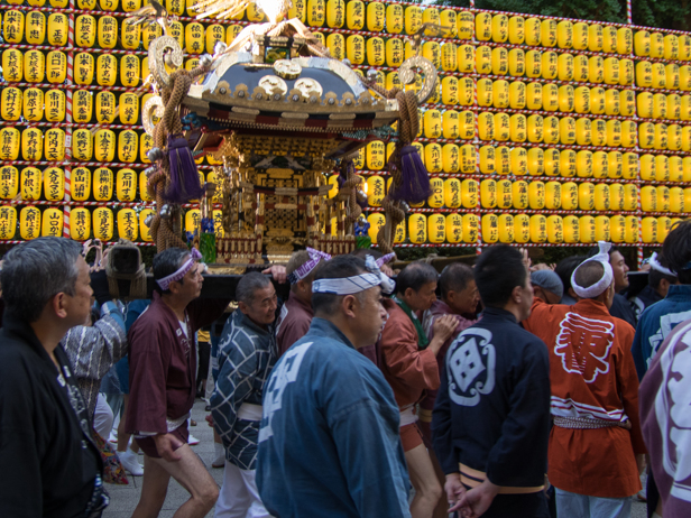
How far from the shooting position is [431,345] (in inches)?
146

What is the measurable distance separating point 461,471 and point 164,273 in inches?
74.6

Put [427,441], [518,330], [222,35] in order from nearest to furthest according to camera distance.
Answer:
[518,330] < [427,441] < [222,35]

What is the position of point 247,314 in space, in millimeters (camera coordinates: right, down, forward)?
(-540, 301, 4115)

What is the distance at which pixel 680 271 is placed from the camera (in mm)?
3551

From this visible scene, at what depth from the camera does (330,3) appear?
1253cm

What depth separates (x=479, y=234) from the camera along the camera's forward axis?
13.2 metres

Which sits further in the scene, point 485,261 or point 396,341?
point 396,341

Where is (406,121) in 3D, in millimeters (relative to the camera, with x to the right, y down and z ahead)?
(675, -1533, 8341)

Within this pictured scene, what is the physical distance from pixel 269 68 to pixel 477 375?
5.54m

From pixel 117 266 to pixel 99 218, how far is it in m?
6.34

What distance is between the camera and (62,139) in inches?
438

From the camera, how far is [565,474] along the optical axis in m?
3.70

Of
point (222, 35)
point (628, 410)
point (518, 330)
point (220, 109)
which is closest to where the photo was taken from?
point (518, 330)

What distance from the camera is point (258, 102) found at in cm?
746

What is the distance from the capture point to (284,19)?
8.74 meters

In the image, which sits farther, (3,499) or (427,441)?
(427,441)

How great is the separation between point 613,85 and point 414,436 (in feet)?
39.3

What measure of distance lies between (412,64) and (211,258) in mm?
3263

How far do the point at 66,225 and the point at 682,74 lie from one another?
1185 centimetres

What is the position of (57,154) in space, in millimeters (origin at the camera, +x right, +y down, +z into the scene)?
(-4349, -1583, 11074)

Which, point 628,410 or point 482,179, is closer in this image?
point 628,410

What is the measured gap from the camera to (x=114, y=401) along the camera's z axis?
646 centimetres
